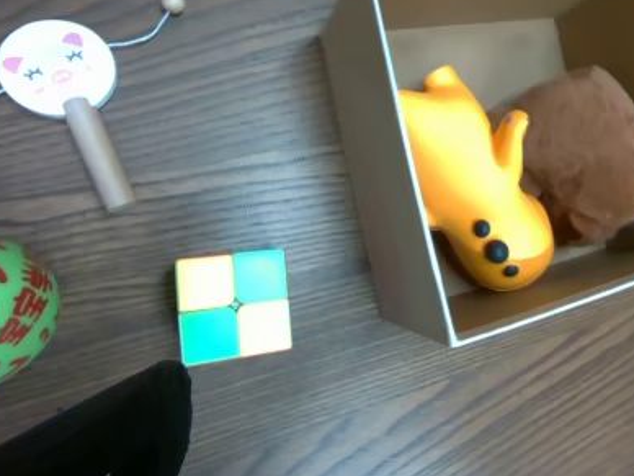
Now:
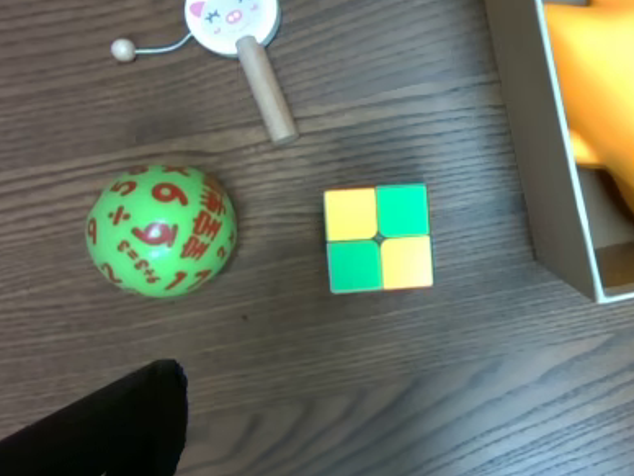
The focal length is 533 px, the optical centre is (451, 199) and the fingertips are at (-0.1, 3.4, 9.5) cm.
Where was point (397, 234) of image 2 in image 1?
[255, 299]
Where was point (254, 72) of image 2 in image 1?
[86, 136]
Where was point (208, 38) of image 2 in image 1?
[27, 96]
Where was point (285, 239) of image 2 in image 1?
[115, 314]
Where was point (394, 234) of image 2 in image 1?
[252, 300]
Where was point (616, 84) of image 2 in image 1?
[452, 158]
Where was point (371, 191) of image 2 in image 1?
[227, 257]
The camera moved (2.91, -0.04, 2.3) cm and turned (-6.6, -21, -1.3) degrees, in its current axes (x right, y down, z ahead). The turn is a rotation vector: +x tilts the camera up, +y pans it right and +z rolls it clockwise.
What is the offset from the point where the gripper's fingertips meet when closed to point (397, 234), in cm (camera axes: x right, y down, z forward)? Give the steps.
In image 1: (255, 299)
Lens distortion: small
With the camera's turn undone = (255, 299) rotated by (6.6, 21, 1.3) degrees = (459, 230)
Parallax in x = 459 - 397 = 62 px
Pixels from centre = 459 - 451 = 8 px
Depth = (focal length × move right - pixels from centre × move ahead) / parallax = (533 × 2.91 - 8 × 2.3) / 62 = (1551.03 - 18.4) / 62 = 1532.63 / 62 = 24.7 cm
Right of the camera = (x - centre x) × depth / focal length = (397 - 451) × 24.7 / 533 = -2.5 cm
Down from the camera = (y - centre y) × depth / focal length = (234 - 199) × 24.7 / 533 = 1.6 cm
From the fingertips = (right, down, depth) - fingertips = (-2.5, 1.6, 24.7) - (-0.1, 3.4, 9.5) = (-2.4, -1.8, 15.2) cm
If I closed now, would that point be between the fingertips? no
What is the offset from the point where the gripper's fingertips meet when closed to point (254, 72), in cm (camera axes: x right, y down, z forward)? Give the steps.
In image 1: (86, 136)
Lens distortion: small
With the camera's turn undone = (86, 136) rotated by (6.6, 21, 1.3) degrees = (322, 82)
Parallax in x = 322 - 254 = 68 px
Pixels from centre = 322 - 451 = -129 px
Depth = (focal length × move right - pixels from centre × move ahead) / parallax = (533 × 2.91 - (-129) × 2.3) / 68 = (1551.03 - (-296.7)) / 68 = 1847.73 / 68 = 27.2 cm
Right of the camera = (x - centre x) × depth / focal length = (254 - 451) × 27.2 / 533 = -10.1 cm
Down from the camera = (y - centre y) × depth / focal length = (72 - 199) × 27.2 / 533 = -6.5 cm
From the fingertips = (right, down, depth) - fingertips = (-10.1, -6.5, 27.2) - (-0.1, 3.4, 9.5) = (-10.0, -9.9, 17.7) cm
If I closed now, would that point be between the fingertips? no
